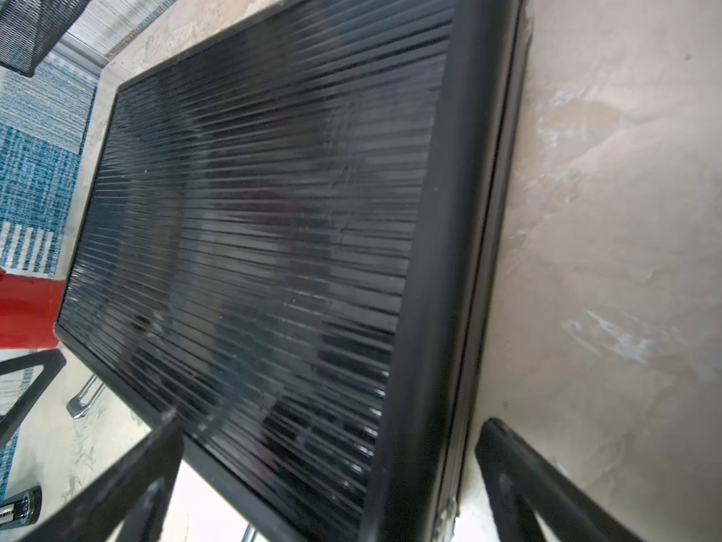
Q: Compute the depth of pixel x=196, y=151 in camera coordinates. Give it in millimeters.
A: approximately 177 millimeters
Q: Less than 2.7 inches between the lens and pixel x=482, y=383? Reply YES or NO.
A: NO
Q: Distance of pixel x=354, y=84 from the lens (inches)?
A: approximately 4.9 inches
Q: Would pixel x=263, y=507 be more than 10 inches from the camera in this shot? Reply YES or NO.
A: NO
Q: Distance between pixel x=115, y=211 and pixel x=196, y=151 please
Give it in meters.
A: approximately 0.110 meters
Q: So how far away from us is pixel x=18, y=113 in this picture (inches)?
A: approximately 17.5 inches
